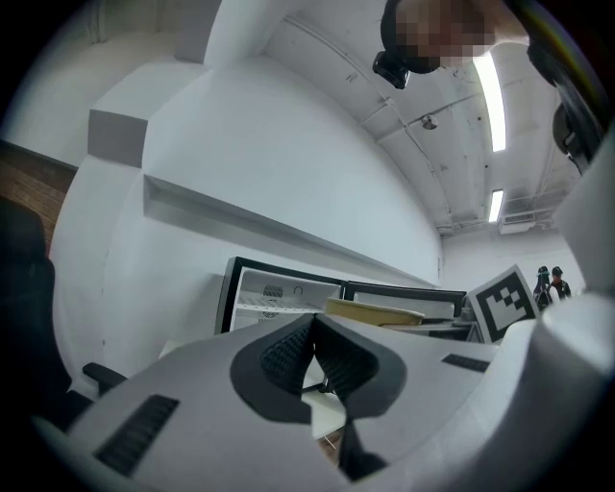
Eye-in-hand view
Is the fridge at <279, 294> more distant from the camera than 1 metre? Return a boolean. False
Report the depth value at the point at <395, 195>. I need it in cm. 170.7 centimetres
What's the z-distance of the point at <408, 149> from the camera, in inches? 63.4 inches
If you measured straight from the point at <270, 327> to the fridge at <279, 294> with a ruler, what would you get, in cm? 57.5 centimetres
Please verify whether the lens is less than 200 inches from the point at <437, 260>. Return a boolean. True
